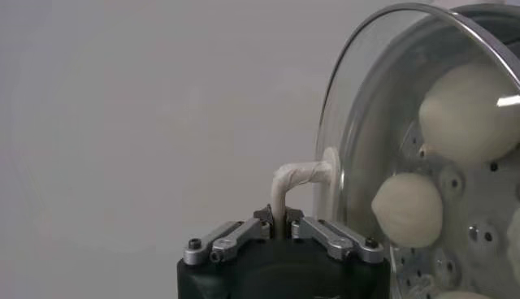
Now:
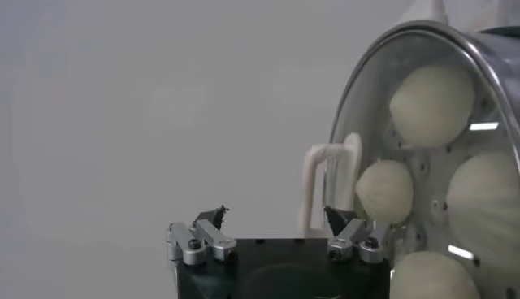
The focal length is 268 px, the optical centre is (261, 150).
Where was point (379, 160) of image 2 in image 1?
[394, 173]
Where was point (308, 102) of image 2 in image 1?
[311, 102]
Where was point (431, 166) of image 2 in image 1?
[465, 182]
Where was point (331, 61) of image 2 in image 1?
[337, 55]
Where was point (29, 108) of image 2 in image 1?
[0, 114]
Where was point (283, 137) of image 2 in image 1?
[284, 141]
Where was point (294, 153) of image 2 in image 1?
[297, 158]
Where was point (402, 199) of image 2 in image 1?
[429, 221]
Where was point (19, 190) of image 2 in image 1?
out of view
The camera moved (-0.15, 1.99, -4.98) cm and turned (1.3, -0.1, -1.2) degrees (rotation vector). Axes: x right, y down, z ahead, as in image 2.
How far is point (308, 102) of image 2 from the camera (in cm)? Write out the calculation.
In image 1: (311, 102)
Lens distortion: small
With the camera's turn undone = (311, 102) rotated by (-1.3, 0.1, 1.2) degrees = (312, 109)
Parallax in y = 109 - 102 = 7 px, too small to triangulate
Depth by eye ≈ 50.4 cm
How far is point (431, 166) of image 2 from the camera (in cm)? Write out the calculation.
In image 1: (465, 182)
Lens distortion: small
With the camera's turn undone = (465, 182) rotated by (-1.3, 0.1, 1.2) degrees = (466, 193)
Parallax in x = 466 - 431 = 35 px
Pixels from centre = 466 - 261 = 205 px
Depth = (focal length × move right - pixels from centre × move ahead) / parallax = (268 × (-0.15) - 205 × (-4.98)) / 35 = (-40.2 - (-1020.9)) / 35 = 980.7 / 35 = 28.0 cm
